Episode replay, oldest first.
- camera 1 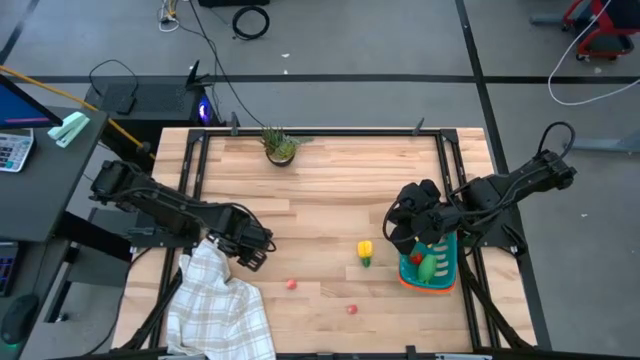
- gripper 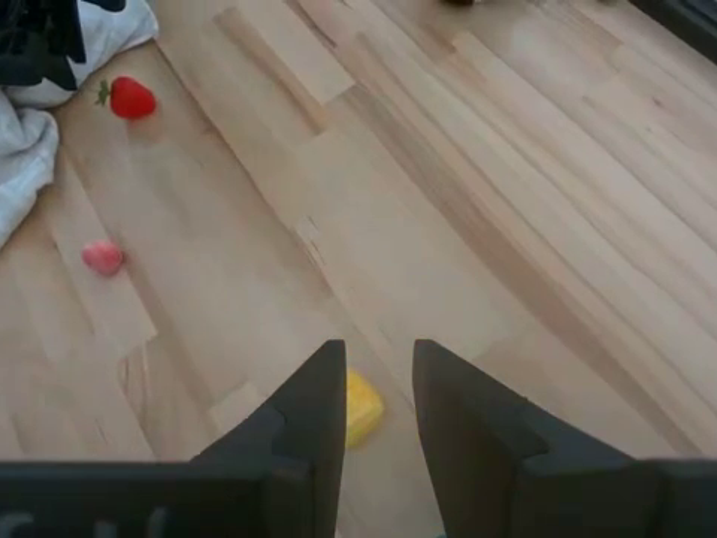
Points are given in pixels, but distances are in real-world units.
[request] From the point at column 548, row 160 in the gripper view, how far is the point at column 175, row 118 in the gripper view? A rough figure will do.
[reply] ~35 cm
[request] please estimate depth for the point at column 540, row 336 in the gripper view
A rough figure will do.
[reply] ~37 cm
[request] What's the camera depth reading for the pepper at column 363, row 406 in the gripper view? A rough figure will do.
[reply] ~32 cm
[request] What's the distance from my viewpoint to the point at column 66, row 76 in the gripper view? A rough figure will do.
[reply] ~40 cm
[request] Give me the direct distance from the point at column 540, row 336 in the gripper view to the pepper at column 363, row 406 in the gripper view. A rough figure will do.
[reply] ~15 cm
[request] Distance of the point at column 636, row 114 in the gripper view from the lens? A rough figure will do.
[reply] ~42 cm
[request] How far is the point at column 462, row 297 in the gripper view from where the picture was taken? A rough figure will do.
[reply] ~38 cm
